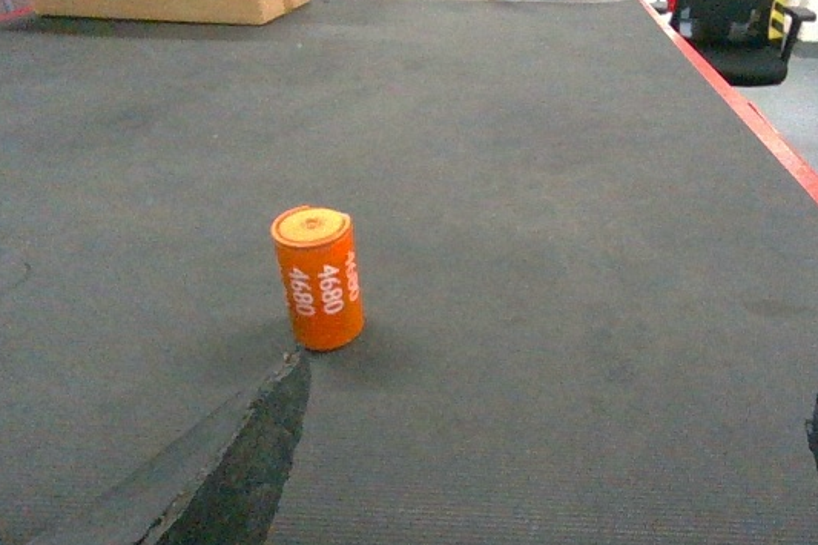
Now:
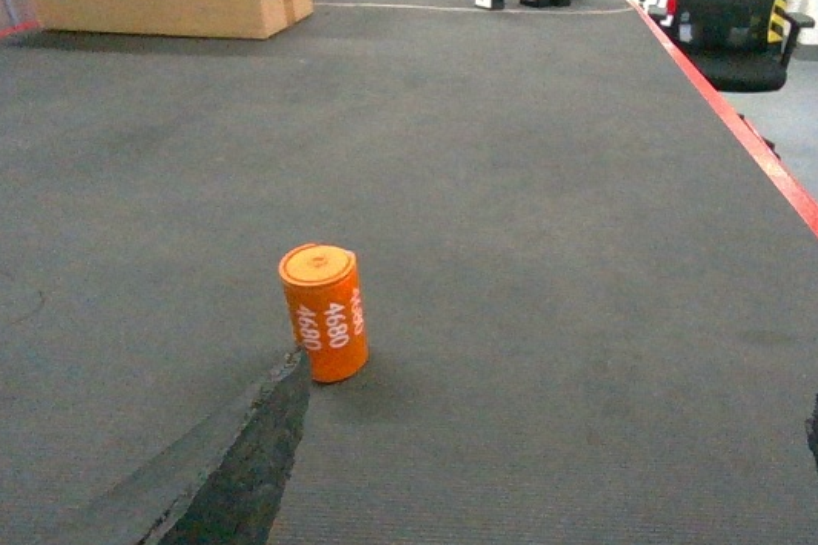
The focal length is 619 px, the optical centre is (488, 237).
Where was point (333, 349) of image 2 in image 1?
[328, 314]
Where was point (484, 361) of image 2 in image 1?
[483, 330]
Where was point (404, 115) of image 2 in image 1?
[402, 97]
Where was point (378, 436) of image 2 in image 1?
[373, 404]
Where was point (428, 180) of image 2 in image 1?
[427, 157]
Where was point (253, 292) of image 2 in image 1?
[246, 263]
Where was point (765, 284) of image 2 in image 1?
[772, 257]
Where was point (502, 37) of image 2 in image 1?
[502, 24]
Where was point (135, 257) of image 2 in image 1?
[125, 230]
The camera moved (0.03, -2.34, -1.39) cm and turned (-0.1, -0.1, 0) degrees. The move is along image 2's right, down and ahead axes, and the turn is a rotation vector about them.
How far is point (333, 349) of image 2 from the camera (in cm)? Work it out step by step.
In image 1: (328, 314)
Lens distortion: small
Without the rotation = (328, 314) rotated by (0.1, 0.1, 0) degrees = (329, 313)
Disparity in y = 313 - 349 = -36 px
Pixels from centre = 313 - 237 = 76 px
Depth = (focal length * move down - pixels from centre * move ahead) / disparity = (619 * (-2.34) - 76 * (-1.39)) / (-36) = (-1448.46 - (-105.64)) / (-36) = -1342.82 / (-36) = 37.3 cm
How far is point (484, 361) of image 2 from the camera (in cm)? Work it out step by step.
In image 1: (483, 330)
Lens distortion: small
Without the rotation = (483, 330) rotated by (0.1, 0.1, 0) degrees = (484, 329)
Disparity in y = 329 - 361 = -32 px
Pixels from centre = 329 - 237 = 92 px
Depth = (focal length * move down - pixels from centre * move ahead) / disparity = (619 * (-2.34) - 92 * (-1.39)) / (-32) = (-1448.46 - (-127.88)) / (-32) = -1320.58 / (-32) = 41.3 cm
